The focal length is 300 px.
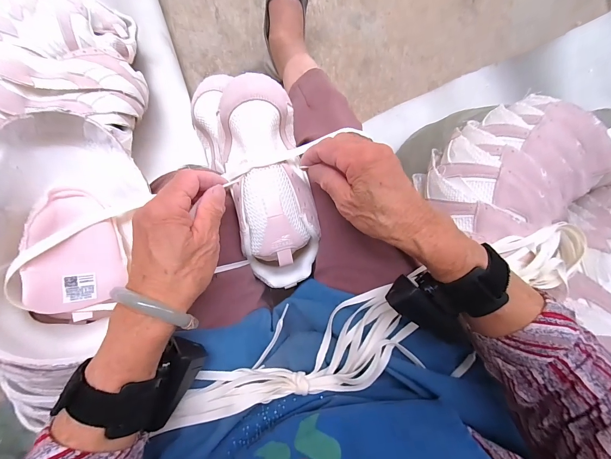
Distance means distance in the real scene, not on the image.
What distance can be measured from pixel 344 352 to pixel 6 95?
0.608 metres

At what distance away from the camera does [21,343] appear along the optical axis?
254 millimetres

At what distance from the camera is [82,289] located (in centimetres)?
28.7

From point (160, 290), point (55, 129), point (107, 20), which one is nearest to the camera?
point (160, 290)

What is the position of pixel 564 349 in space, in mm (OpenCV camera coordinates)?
(190, 88, 222)

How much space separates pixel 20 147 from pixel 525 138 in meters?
0.488

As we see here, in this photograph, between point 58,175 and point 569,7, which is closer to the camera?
point 58,175

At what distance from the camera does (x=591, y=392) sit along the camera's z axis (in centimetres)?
21.3

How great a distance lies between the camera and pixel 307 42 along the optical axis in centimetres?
68.7

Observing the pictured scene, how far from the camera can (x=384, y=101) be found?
0.713m

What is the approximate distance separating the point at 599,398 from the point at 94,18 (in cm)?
80.2

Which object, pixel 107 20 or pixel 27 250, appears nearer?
pixel 27 250

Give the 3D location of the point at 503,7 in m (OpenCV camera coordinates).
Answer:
(0.489, -0.548, 0.751)

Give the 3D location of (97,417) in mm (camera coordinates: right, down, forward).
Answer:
(-133, 121, 194)

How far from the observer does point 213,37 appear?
66.6 centimetres

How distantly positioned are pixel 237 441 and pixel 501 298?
0.259 m

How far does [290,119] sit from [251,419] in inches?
12.10

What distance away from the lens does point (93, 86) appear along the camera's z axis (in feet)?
1.625

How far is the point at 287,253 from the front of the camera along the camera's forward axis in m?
0.326

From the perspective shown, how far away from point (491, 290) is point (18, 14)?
0.777 m

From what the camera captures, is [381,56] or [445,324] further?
[381,56]

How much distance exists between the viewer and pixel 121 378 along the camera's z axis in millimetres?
197

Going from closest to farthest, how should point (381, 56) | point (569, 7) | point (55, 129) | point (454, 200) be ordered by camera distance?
point (55, 129)
point (454, 200)
point (381, 56)
point (569, 7)
